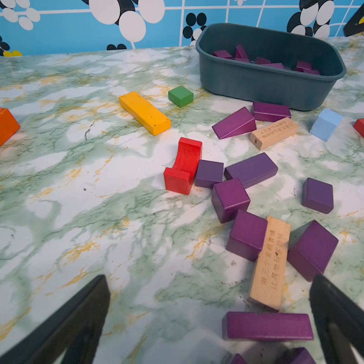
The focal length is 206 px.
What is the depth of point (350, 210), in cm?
24.4
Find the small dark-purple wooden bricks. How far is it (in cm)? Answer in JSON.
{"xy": [267, 325], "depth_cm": 14.5}
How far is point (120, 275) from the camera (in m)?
0.182
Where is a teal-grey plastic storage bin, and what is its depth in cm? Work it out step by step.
Pixel: (260, 88)
Endpoints: (198, 54), (338, 79)
Size in pixels = √((338 − 198)² + (79 − 54)²) = 142 px
True size ≈ 21.0 cm
Depth = focal length × true size ÷ size in pixels = 206 × 21.0 ÷ 142 = 30.5 cm
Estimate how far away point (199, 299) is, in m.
0.176
